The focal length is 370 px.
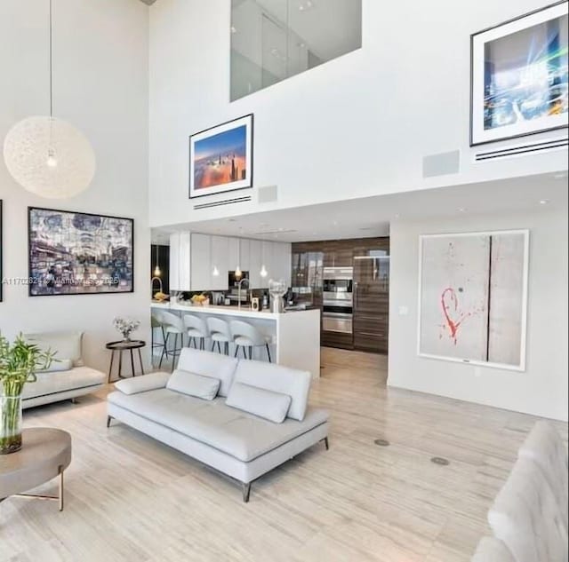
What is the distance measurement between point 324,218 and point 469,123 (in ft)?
8.51

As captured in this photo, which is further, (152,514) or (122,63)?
(122,63)

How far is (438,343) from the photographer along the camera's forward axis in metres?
4.66

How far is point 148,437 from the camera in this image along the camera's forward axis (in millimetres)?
3742

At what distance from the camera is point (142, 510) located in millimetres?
2586

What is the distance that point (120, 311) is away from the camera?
6.09 metres

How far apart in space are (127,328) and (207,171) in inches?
107

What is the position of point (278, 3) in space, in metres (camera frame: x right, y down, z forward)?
(-0.08, -3.98, 5.35)

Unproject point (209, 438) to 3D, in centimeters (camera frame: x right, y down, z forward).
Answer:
(-58, 121, 287)

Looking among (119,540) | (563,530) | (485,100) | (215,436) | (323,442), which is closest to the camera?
(563,530)

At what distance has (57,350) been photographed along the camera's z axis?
16.2 ft

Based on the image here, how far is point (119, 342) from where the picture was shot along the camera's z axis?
592 cm

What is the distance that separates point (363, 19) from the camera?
396cm

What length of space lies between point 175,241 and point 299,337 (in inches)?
131

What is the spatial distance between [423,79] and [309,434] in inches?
136

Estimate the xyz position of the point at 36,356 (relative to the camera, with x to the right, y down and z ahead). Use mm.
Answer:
(-1856, 565, 2783)

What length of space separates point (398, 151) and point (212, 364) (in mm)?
2896

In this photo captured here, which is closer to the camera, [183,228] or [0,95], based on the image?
[0,95]

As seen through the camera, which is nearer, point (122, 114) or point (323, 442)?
point (323, 442)

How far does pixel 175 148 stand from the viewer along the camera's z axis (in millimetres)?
6023

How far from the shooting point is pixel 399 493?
281cm

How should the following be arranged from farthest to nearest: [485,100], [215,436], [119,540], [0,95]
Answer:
[0,95] > [215,436] > [119,540] > [485,100]

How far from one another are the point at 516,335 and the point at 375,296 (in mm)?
6072
